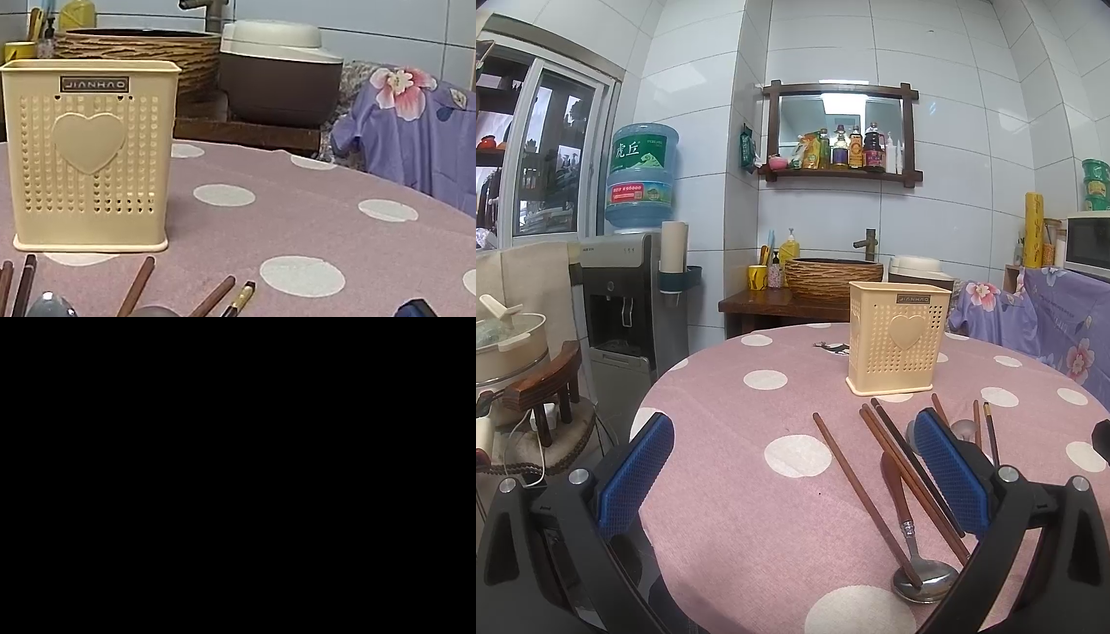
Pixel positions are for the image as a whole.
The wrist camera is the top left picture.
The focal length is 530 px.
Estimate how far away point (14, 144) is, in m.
0.410
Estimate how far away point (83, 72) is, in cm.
39.7
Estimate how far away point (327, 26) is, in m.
1.351
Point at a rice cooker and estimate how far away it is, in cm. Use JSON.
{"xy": [279, 72], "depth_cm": 91.4}
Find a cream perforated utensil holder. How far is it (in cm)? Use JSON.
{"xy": [90, 158], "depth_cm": 41.9}
